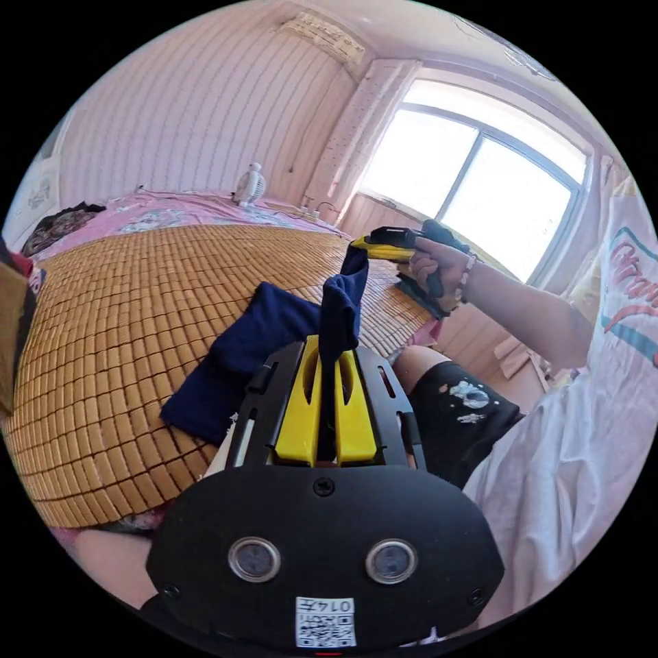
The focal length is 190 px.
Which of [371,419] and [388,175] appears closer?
[371,419]

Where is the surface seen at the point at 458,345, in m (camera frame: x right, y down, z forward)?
(1.103, 0.073, 1.486)

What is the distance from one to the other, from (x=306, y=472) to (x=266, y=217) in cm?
123.1

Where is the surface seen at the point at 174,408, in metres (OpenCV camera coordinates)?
(-0.192, 0.087, 0.179)

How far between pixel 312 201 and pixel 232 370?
2.25m

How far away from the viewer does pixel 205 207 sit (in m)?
0.79

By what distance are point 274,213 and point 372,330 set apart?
1112 millimetres

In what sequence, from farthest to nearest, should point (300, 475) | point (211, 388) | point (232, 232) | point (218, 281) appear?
point (232, 232), point (218, 281), point (211, 388), point (300, 475)

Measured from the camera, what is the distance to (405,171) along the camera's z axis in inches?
54.35

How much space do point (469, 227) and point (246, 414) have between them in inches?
77.01

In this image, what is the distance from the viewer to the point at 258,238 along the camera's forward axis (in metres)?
0.66

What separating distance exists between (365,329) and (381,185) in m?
1.92

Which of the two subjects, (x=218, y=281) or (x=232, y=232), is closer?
(x=218, y=281)

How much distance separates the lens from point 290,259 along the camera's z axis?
63.0 centimetres

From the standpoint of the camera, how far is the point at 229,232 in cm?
62.7

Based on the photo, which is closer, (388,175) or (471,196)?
(471,196)

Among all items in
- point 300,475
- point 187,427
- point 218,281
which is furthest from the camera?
point 218,281

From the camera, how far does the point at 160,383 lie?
0.19 m

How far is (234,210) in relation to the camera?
2.878ft

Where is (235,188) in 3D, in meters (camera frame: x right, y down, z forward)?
(-0.912, -1.396, 1.365)

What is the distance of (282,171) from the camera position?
1531mm

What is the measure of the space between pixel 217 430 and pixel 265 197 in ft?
6.59

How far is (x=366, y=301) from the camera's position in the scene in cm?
59.8
